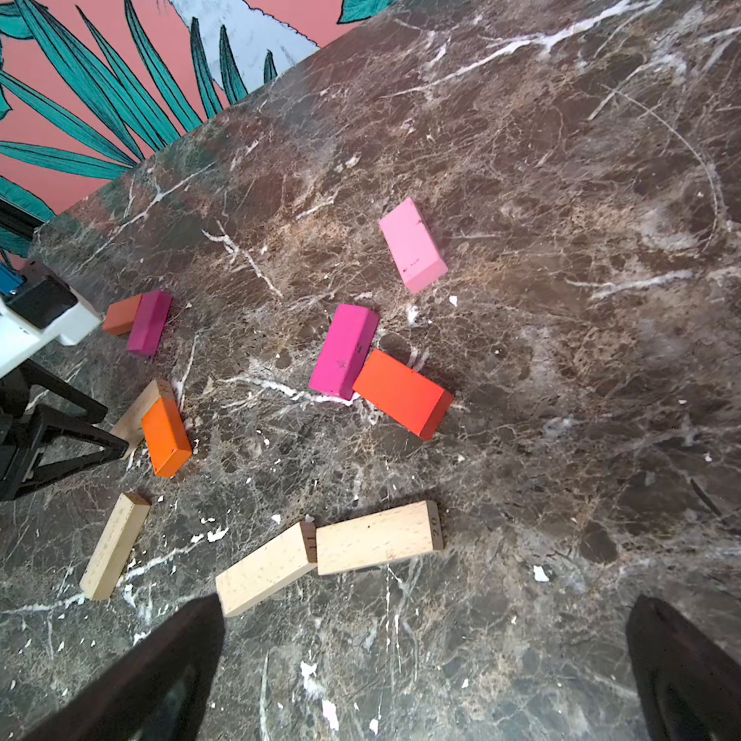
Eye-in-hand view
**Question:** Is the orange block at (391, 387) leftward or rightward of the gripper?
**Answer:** left

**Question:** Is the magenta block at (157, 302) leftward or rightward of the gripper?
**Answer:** left

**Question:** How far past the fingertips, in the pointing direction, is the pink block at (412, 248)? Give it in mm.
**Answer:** about 225 mm

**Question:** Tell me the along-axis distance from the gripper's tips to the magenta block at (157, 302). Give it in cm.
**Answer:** about 34.0 cm

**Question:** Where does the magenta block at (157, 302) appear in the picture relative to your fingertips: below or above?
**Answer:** above

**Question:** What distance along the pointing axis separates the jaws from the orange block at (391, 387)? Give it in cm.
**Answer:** about 16.4 cm

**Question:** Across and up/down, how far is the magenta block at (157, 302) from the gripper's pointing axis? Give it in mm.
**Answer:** left by 268 mm, then down by 32 mm

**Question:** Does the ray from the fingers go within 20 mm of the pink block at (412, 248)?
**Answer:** nope

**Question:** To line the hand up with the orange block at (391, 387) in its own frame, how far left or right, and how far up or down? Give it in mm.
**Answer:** left by 20 mm, then down by 29 mm

